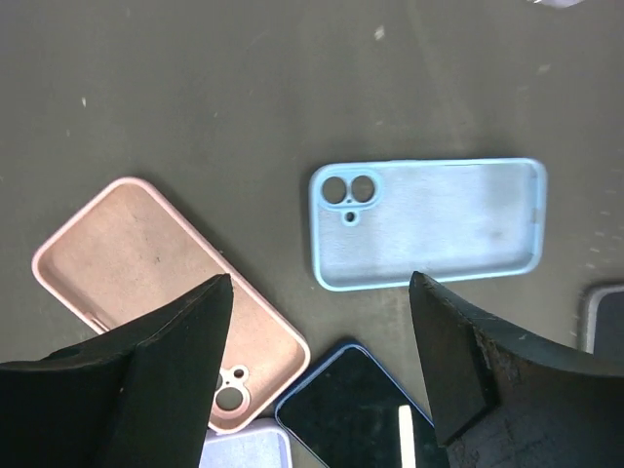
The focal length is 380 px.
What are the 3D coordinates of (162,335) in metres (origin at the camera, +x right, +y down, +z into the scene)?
(-0.035, 0.023, 0.087)

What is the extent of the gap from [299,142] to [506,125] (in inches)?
5.36

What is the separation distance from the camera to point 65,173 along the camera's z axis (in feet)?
0.662

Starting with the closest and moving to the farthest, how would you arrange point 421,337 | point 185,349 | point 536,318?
point 185,349 < point 421,337 < point 536,318

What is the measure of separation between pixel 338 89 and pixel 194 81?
81mm

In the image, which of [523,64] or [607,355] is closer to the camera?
[523,64]

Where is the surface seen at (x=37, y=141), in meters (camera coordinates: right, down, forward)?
(-0.147, -0.049, 0.197)

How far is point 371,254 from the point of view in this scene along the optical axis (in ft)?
0.782

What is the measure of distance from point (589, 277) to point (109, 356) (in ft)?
1.022

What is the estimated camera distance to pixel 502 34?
9.34 inches

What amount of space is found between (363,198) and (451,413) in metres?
0.150

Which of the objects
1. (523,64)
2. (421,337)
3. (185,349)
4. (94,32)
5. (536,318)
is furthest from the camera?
(536,318)

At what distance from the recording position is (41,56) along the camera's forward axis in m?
0.193

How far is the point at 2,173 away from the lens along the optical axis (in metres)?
0.196

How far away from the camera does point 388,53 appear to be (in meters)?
0.225

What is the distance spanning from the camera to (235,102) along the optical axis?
0.699ft

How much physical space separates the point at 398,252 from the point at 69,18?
0.221 m

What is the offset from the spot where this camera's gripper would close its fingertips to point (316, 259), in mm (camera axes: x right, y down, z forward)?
(-1, -4, 78)

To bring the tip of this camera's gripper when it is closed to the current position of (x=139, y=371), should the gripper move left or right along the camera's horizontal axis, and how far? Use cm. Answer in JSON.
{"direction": "left", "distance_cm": 3.6}

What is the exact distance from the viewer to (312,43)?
21.7 centimetres

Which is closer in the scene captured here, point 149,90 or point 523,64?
point 149,90

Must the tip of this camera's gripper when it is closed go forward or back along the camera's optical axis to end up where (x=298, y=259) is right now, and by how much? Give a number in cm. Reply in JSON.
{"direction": "forward", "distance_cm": 8.2}

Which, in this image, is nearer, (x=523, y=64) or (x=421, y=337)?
(x=421, y=337)

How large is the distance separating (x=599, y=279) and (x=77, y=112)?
1.165ft

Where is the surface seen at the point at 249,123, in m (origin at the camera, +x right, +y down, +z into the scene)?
(-0.039, -0.063, 0.216)

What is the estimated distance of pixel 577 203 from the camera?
263 millimetres

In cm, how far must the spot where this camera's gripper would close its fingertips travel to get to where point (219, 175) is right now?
10.2
